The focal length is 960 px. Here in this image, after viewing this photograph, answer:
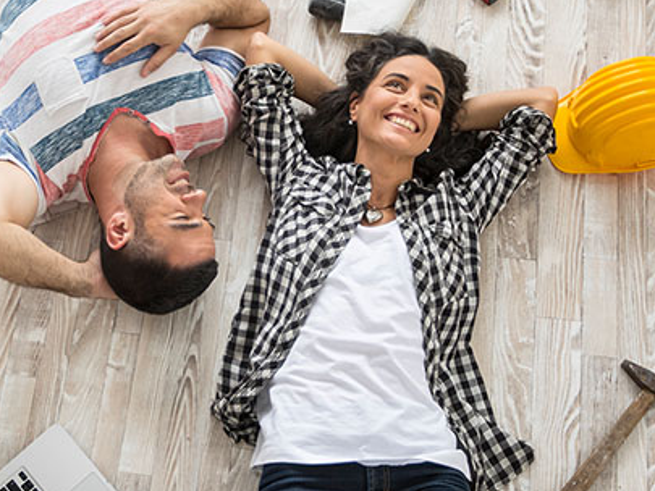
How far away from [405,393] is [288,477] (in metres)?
0.27

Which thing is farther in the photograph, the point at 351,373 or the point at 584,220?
the point at 584,220

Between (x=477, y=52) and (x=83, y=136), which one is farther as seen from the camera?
(x=477, y=52)

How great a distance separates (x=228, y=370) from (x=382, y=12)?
37.1 inches

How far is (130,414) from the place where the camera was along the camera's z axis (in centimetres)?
200

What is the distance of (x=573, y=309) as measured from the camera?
215 centimetres

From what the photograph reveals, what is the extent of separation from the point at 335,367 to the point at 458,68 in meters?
0.74

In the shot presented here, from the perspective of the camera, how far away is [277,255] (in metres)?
1.92

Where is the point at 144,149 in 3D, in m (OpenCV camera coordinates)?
(-0.38, -0.20, 1.95)

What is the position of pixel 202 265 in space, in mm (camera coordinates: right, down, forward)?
(-235, 38, 1800)

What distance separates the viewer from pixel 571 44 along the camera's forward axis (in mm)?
2360

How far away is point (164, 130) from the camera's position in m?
1.98

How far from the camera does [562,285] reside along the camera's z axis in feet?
7.11

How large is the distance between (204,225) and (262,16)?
1.92 ft

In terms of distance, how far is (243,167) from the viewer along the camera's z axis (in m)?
2.20

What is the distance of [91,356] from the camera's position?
203 centimetres

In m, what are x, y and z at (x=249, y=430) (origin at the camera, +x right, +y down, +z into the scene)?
(-0.16, 0.37, 1.91)

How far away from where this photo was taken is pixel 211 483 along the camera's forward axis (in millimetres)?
1967

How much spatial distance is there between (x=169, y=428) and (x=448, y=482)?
1.92ft

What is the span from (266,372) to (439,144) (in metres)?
0.64

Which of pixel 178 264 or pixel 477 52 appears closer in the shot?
pixel 178 264
